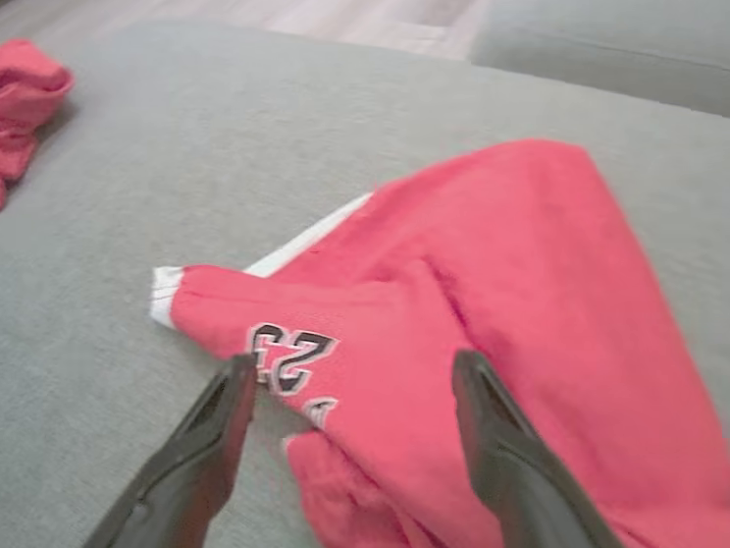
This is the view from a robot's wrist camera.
Query: Determine whether the point at 92,510 is positioned farther from the camera than the point at 49,251.
Result: no
Query: Check whether the distance from the camera to the point at 611,86 is below 100 centimeters.
Result: yes
Query: the point at 135,376 further than 50 centimeters from cam
Result: no
Query: distance camera the point at 690,421
(Unit: centimetres)
Result: 15.0 centimeters
Query: From the point at 206,8, how far is the point at 611,86? (Unit: centimetres)
Result: 129.4 centimeters
Query: 40 centimeters: is the point at 523,286 farther than that from the camera?
Result: no
Query: How long would a straight line from the point at 49,251 to the point at 690,421 be? (Unit: centimetres)
Result: 32.9 centimeters
Query: Give the depth of the point at 206,8 relative to the camera. (Unit: centimetres)
Result: 141.2 centimeters
